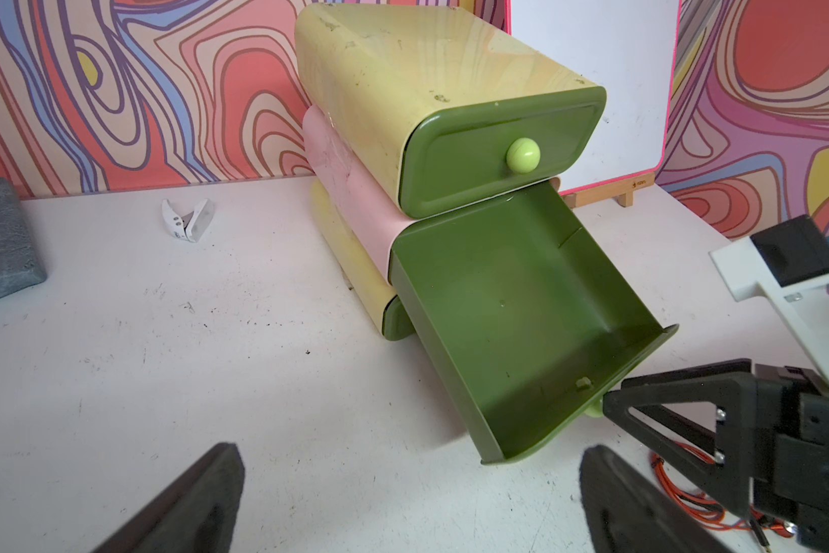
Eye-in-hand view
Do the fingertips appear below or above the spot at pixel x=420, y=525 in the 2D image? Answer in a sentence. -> In the 2D image, the fingertips are above the spot at pixel x=420, y=525.
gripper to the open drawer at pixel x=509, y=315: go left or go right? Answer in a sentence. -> For the open drawer at pixel x=509, y=315, it's right.
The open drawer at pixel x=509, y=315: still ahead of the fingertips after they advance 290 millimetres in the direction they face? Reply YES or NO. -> NO.
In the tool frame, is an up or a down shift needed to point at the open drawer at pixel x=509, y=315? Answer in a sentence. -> It's down.
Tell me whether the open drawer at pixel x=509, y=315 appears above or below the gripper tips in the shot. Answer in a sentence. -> The open drawer at pixel x=509, y=315 appears above the gripper tips in the shot.
